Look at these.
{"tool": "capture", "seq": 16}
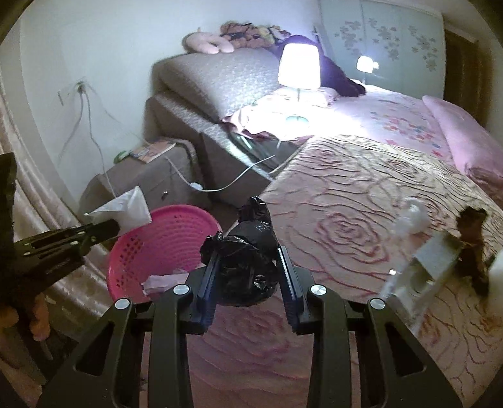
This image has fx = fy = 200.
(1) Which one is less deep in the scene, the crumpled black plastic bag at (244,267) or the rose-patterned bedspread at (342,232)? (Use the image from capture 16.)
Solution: the crumpled black plastic bag
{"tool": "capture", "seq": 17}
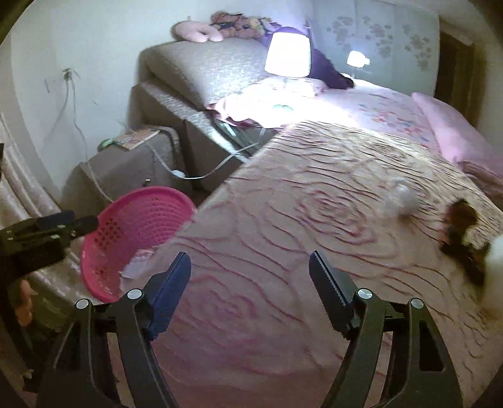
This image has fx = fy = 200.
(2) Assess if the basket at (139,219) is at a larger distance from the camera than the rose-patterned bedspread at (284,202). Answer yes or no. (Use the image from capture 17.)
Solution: yes
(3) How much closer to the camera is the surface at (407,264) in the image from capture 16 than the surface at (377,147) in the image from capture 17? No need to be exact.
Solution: 0.12 m
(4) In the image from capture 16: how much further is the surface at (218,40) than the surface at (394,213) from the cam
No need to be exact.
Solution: approximately 0.78 m
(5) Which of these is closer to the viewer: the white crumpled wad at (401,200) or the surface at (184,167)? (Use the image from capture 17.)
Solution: the white crumpled wad at (401,200)
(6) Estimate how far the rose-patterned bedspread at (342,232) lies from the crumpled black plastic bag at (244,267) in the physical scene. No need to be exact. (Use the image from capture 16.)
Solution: approximately 0.13 m
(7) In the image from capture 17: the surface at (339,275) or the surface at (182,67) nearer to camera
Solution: the surface at (339,275)
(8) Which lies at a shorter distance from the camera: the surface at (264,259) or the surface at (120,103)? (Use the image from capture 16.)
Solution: the surface at (264,259)
